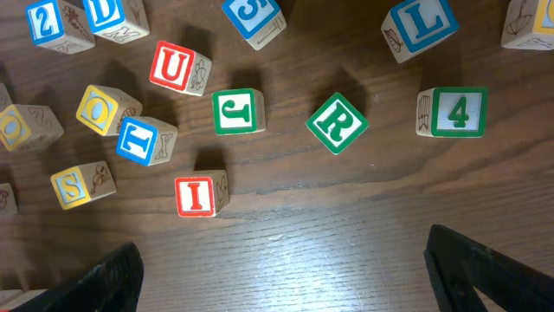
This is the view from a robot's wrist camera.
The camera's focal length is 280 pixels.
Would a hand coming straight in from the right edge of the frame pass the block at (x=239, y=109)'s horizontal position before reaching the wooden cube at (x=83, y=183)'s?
Yes.

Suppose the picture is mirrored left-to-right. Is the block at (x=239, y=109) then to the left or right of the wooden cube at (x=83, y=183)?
Left.

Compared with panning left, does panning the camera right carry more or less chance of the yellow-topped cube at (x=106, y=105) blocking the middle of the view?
Less.

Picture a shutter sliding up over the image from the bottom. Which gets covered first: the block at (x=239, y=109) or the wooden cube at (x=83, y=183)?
The wooden cube.

